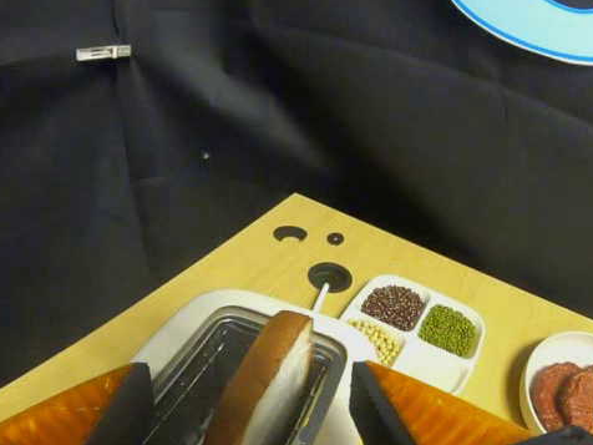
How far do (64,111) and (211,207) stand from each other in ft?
1.15

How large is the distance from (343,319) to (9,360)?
0.58 metres

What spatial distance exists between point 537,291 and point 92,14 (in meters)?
0.86

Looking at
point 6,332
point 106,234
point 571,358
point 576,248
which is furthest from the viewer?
point 106,234

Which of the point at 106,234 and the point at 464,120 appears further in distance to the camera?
the point at 106,234

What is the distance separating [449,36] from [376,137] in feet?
0.64

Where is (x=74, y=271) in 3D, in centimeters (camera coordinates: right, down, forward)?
(-39.3, 10.2, 64.7)

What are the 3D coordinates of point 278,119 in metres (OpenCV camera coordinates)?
(-0.027, -0.189, 0.634)

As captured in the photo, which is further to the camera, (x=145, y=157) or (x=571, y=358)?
(x=145, y=157)

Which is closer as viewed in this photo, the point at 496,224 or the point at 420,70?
the point at 420,70

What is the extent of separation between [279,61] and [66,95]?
349mm

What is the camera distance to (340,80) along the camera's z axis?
1.785ft

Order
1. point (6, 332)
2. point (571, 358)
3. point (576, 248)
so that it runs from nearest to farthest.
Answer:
point (571, 358) < point (576, 248) < point (6, 332)

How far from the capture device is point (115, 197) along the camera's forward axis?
0.71 meters

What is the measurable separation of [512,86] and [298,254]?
37.2cm

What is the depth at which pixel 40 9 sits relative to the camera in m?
0.44

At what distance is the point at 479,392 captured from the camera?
1.187 feet

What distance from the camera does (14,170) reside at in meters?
0.53

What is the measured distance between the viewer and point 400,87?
50.6 cm

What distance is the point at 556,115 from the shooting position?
0.41m

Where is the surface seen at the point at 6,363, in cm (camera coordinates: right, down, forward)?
(-49.4, 28.8, 53.8)

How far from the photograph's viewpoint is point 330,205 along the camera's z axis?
67.3 centimetres

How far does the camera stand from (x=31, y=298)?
584 millimetres
